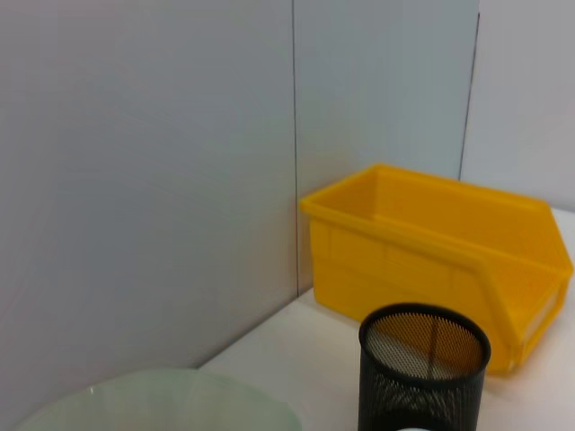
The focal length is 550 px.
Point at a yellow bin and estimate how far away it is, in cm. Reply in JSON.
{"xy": [400, 235], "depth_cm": 46.2}
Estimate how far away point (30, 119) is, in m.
0.328
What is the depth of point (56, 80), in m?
0.334
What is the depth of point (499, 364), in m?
0.443
